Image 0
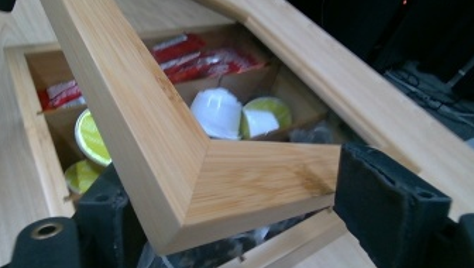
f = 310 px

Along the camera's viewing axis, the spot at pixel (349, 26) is 62.8 in out.
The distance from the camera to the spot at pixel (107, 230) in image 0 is 2.5 in.
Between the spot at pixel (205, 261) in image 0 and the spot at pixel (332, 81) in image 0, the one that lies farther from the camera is the spot at pixel (332, 81) in image 0.
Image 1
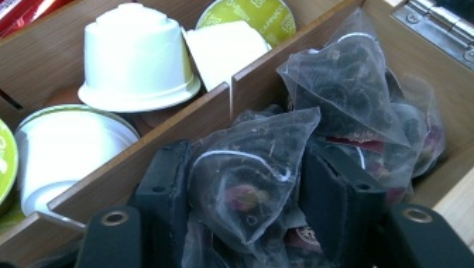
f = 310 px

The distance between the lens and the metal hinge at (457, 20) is 4.5 in.
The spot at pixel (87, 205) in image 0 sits 2.5 in from the camera.
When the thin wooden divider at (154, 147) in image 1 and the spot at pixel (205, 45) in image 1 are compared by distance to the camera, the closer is the thin wooden divider at (154, 147) in image 1.
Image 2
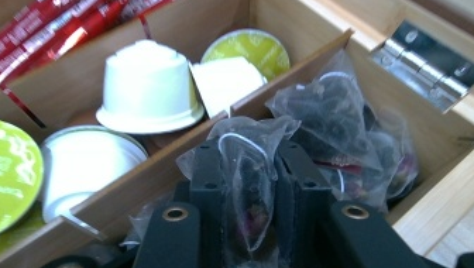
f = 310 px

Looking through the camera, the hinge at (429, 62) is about 5.3 in away.
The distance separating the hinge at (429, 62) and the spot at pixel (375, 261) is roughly 4.3 in.
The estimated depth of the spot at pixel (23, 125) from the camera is 5.6 in.
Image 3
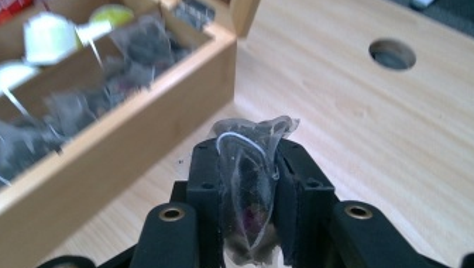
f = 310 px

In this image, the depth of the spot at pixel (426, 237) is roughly 9.3 in.
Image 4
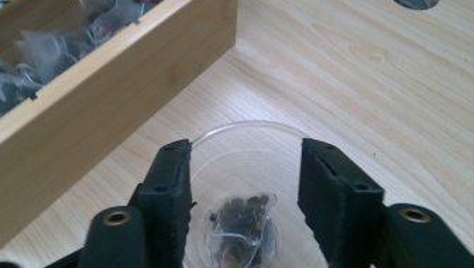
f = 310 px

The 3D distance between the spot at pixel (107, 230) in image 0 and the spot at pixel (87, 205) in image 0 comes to 0.3 in.
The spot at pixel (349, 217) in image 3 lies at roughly 2.7 in from the camera.
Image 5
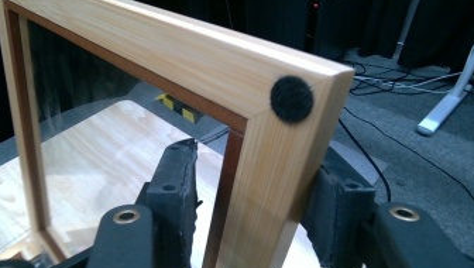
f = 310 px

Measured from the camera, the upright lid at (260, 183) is 3.2 in away.
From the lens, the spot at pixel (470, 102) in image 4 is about 10.0 in away.
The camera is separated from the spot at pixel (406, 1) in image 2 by 5.3 in.
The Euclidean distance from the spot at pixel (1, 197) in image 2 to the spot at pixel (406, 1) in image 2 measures 7.1 in.
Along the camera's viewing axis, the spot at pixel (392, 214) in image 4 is 2.7 in out.
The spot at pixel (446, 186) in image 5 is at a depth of 47.0 in.
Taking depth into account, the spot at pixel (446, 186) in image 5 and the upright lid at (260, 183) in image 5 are 54.1 in apart.
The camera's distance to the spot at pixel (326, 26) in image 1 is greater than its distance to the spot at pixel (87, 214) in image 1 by 0.9 in.
